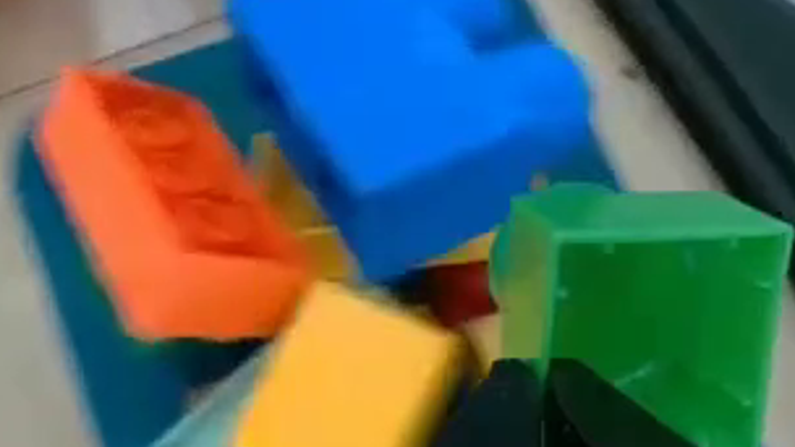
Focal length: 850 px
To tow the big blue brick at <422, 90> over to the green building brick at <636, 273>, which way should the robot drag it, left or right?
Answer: right
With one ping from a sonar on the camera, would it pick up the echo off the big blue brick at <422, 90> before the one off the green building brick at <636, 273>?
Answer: no
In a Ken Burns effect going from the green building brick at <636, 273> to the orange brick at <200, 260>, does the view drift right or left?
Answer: left
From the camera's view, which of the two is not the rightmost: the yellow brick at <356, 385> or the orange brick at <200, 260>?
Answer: the orange brick
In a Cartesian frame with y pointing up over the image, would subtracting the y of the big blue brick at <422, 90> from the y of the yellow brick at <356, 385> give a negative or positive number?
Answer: negative
